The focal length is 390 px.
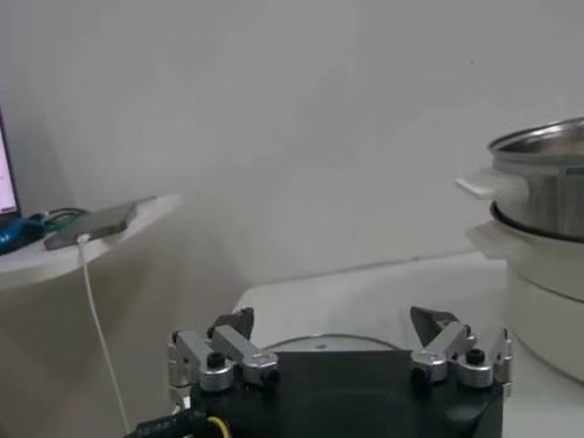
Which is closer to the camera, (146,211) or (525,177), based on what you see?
(525,177)

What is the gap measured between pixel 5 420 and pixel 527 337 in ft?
3.675

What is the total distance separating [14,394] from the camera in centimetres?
91.0

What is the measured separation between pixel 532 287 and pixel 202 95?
1.904ft

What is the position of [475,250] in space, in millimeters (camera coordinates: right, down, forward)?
(334, 57, 698)

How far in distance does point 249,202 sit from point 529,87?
51.5 centimetres

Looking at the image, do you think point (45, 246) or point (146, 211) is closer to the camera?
point (45, 246)

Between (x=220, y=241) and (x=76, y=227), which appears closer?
(x=76, y=227)

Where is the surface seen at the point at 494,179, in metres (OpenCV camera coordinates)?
(0.192, -0.038, 0.363)

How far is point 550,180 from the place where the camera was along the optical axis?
1.020ft

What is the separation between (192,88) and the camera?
0.693m

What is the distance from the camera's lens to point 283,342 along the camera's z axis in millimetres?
545

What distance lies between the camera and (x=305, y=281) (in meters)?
0.744

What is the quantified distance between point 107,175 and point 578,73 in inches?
32.82

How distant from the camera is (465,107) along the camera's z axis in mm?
643

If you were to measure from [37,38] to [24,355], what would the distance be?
0.652 m

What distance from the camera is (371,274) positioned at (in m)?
0.704

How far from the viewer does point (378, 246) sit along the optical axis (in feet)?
2.384

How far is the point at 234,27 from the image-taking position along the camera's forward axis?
0.659 m

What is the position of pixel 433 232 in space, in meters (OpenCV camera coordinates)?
(0.260, 0.025, 0.706)

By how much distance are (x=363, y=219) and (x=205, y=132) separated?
1.067ft

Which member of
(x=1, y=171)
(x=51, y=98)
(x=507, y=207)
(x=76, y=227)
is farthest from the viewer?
(x=51, y=98)

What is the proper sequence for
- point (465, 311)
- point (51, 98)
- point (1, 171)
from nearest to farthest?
1. point (465, 311)
2. point (1, 171)
3. point (51, 98)
